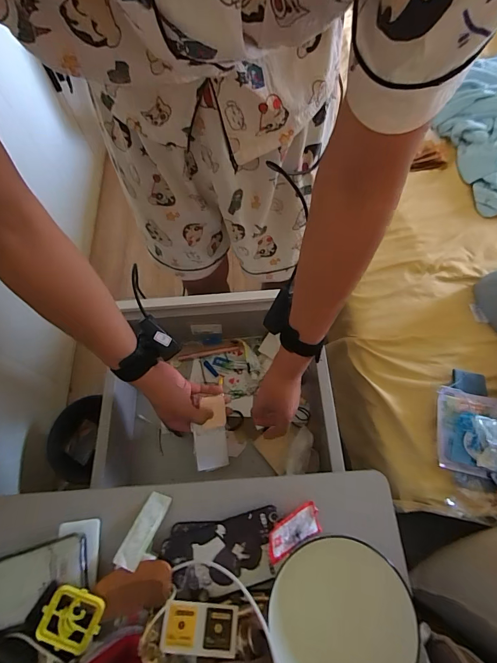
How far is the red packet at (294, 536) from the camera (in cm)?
43.2
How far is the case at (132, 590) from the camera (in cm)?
41.3
